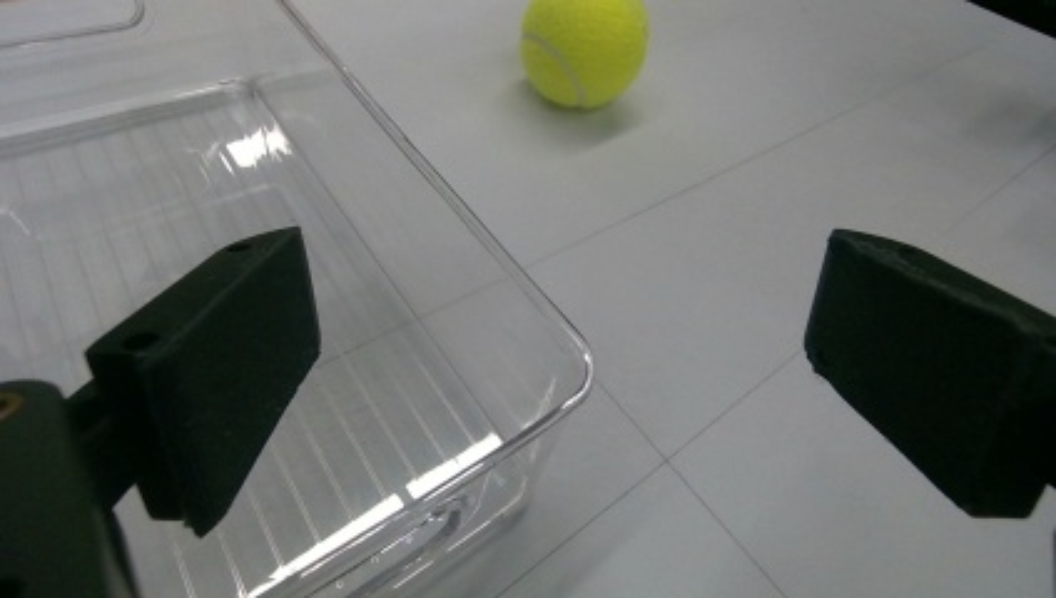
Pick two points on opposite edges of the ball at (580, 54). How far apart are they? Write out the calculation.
Physical size ≈ 6.3 cm
Edges: (521, 54), (646, 54)
Size in the image = 646 - 521 = 125 px
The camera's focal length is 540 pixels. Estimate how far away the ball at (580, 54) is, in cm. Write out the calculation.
Depth = focal length · physical size / size in the image = 540 · 6.3 / 125 = 27.2 cm
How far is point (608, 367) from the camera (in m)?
0.198
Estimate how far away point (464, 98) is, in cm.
29.1
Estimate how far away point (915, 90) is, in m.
0.376
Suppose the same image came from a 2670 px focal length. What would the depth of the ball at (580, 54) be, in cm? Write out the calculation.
Depth = focal length · physical size / size in the image = 2670 · 6.3 / 125 = 134.6 cm
